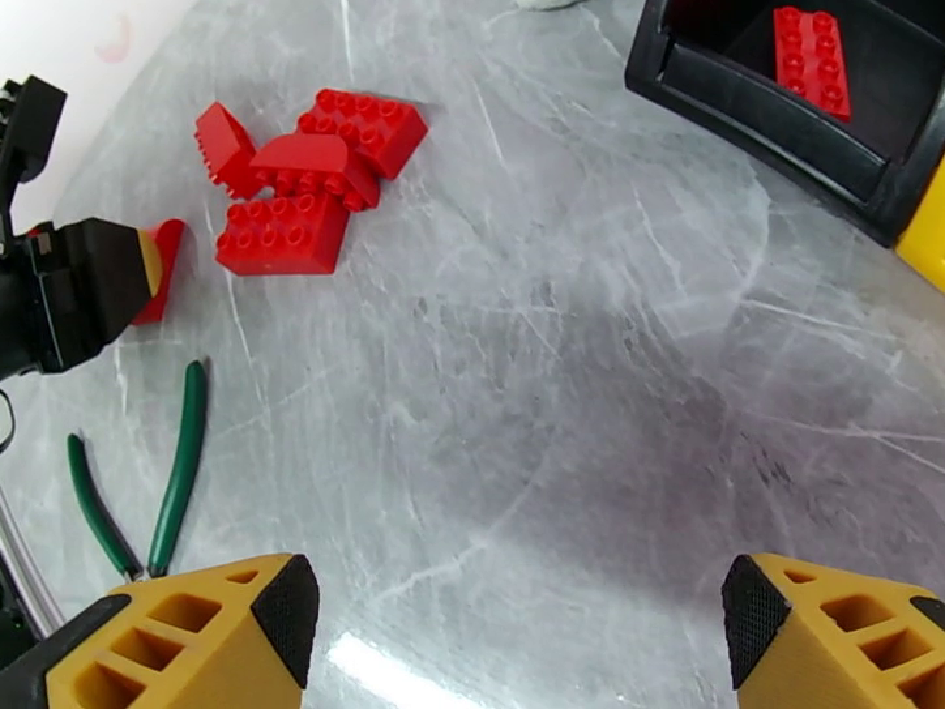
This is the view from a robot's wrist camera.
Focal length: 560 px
(1) how about the black container located at [749, 99], up or down from the gripper's centerline in the gripper cam?
Solution: up
(2) What's the along-axis gap between the gripper tips and the black container located at [749, 99]? Answer in m. Leave out the unit.
Solution: 0.126
(3) Say whether the arm needs to shift left or right to align with the black container located at [749, 99].
Solution: right
